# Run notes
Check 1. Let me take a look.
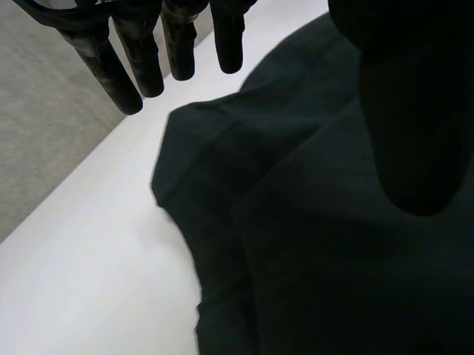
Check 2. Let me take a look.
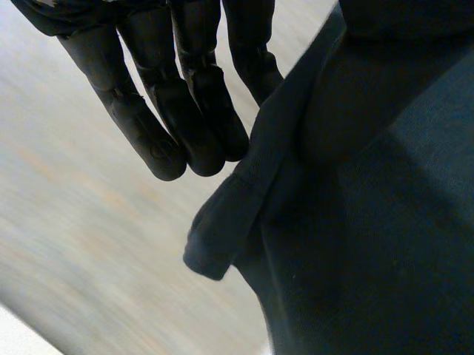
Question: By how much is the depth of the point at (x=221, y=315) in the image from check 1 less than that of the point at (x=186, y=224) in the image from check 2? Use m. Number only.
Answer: 0.216

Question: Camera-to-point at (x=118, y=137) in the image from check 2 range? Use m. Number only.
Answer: 0.361

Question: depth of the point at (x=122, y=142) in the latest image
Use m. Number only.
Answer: 0.362

